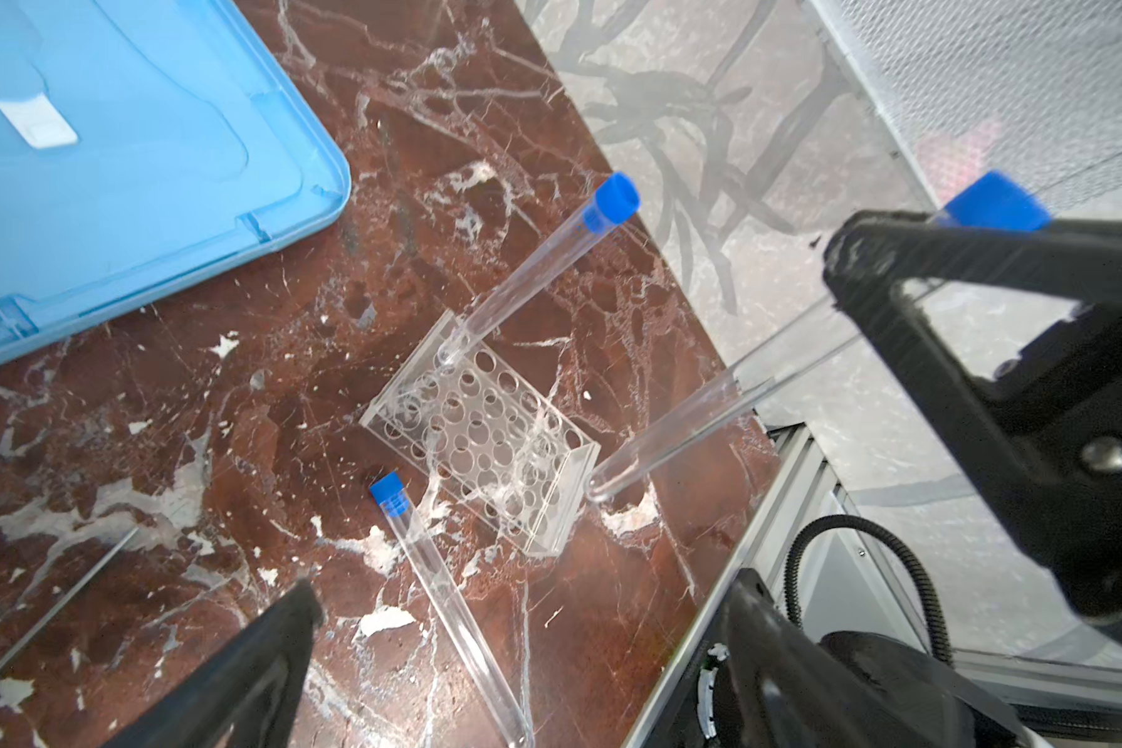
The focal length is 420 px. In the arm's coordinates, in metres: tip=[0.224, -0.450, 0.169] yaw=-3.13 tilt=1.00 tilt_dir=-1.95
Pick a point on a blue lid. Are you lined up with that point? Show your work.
Blue lid: at (129, 158)
Going straight down, the gripper lands at: (355, 598)
Error right in the image ≈ -0.145 m
Error up in the image ≈ 0.196 m
Image right, in the arm's axes = (cos(yaw), sin(yaw)) = (cos(-3.13), sin(-3.13)) = (-1.000, -0.012)
Image up, in the arm's axes = (-sin(yaw), cos(yaw)) = (0.012, -1.000)
Move = error right * image right + error up * image up = -0.145 * (-1.000, -0.012) + 0.196 * (0.012, -1.000) = (0.147, -0.194) m
New position = tip + move = (0.224, -0.450) + (0.147, -0.194) = (0.371, -0.644) m
Length of the move = sqrt(0.147^2 + (-0.194)^2) = 0.243 m
Lined up (within 0.02 m)? 0.243 >= 0.02, so no
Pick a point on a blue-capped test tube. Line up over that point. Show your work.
Blue-capped test tube: at (614, 202)
Going straight down, the gripper lands at: (355, 598)
Error right in the image ≈ 0.037 m
Error up in the image ≈ 0.126 m
Image right, in the arm's axes = (cos(yaw), sin(yaw)) = (cos(-3.13), sin(-3.13)) = (-1.000, -0.012)
Image up, in the arm's axes = (-sin(yaw), cos(yaw)) = (0.012, -1.000)
Move = error right * image right + error up * image up = 0.037 * (-1.000, -0.012) + 0.126 * (0.012, -1.000) = (-0.035, -0.126) m
New position = tip + move = (0.224, -0.450) + (-0.035, -0.126) = (0.189, -0.576) m
Length of the move = sqrt((-0.035)^2 + (-0.126)^2) = 0.131 m
Already lined up (within 0.02 m)? 0.131 >= 0.02, so no
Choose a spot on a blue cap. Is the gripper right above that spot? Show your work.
Blue cap: at (994, 205)
Going straight down, the gripper lands at: (355, 598)
Error right in the image ≈ 0.072 m
Error up in the image ≈ 0.076 m
Image right, in the arm's axes = (cos(yaw), sin(yaw)) = (cos(-3.13), sin(-3.13)) = (-1.000, -0.012)
Image up, in the arm's axes = (-sin(yaw), cos(yaw)) = (0.012, -1.000)
Move = error right * image right + error up * image up = 0.072 * (-1.000, -0.012) + 0.076 * (0.012, -1.000) = (-0.071, -0.077) m
New position = tip + move = (0.224, -0.450) + (-0.071, -0.077) = (0.153, -0.527) m
Length of the move = sqrt((-0.071)^2 + (-0.077)^2) = 0.105 m
Lined up (within 0.02 m)? 0.105 >= 0.02, so no
